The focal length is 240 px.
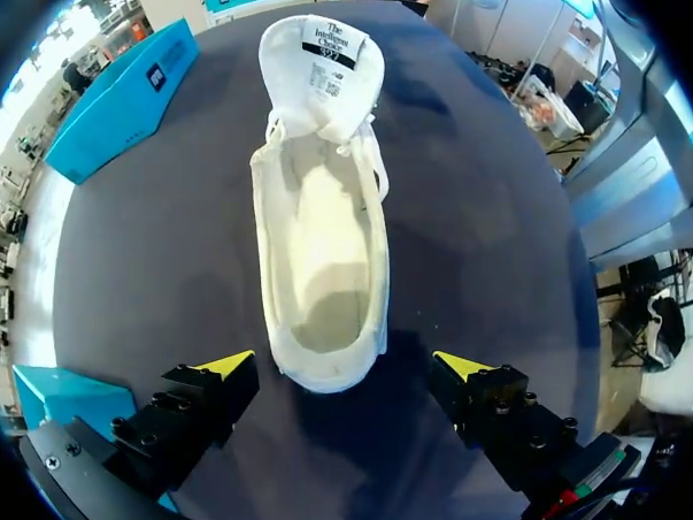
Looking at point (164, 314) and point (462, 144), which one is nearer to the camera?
point (164, 314)

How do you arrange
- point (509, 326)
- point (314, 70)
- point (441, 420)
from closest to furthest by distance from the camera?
point (314, 70) → point (441, 420) → point (509, 326)

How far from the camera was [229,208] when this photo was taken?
0.238m

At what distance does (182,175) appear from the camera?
0.834 ft

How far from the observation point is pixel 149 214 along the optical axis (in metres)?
0.239

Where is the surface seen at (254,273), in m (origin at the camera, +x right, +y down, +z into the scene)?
(-0.087, 0.012, 0.218)

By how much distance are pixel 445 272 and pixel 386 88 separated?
28.0cm

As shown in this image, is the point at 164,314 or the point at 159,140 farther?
the point at 159,140

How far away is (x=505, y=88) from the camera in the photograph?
1.426m

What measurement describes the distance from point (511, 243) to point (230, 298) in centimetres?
30.2

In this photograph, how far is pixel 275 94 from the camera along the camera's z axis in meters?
0.121

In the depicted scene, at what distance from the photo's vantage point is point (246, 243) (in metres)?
0.227

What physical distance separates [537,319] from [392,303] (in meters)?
0.174

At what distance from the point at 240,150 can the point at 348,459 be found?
1.186ft

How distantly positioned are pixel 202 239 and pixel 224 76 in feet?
1.148

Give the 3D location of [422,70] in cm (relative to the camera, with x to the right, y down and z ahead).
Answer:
(13.2, -33.0, 31.3)

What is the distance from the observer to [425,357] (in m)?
0.197

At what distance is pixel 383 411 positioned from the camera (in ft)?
0.606

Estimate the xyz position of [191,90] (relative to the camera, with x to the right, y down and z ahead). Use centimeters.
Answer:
(-30.4, -33.5, 31.6)

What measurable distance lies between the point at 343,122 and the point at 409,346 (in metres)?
0.185

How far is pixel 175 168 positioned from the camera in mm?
258

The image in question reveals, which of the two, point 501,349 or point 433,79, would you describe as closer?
point 501,349

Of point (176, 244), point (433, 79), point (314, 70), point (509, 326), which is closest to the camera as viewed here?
point (314, 70)
